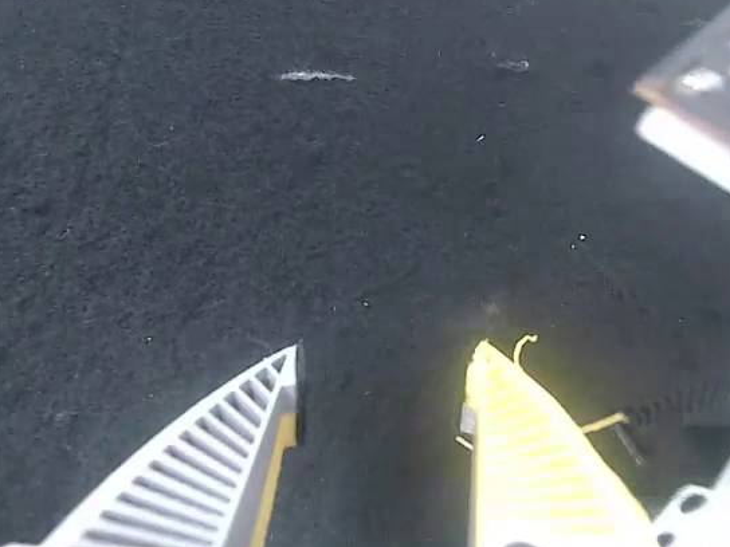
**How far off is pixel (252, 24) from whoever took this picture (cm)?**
Roughly 29.3 centimeters.

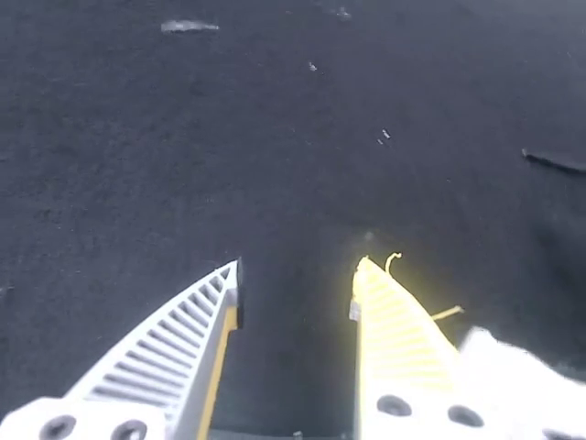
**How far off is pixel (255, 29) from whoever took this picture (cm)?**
Roughly 26.7 centimeters.

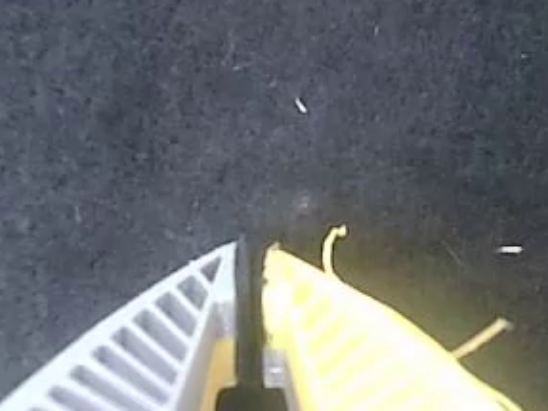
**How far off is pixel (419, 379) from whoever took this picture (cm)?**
Roughly 9.8 centimeters.

